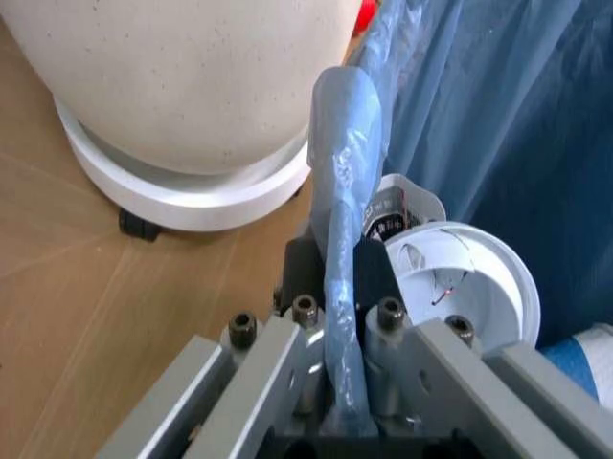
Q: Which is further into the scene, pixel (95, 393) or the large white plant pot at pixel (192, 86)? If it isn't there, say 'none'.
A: Pixel (95, 393) sits farther back.
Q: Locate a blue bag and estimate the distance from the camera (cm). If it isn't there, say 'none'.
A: (340, 288), 10 cm
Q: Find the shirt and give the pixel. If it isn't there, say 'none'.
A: none
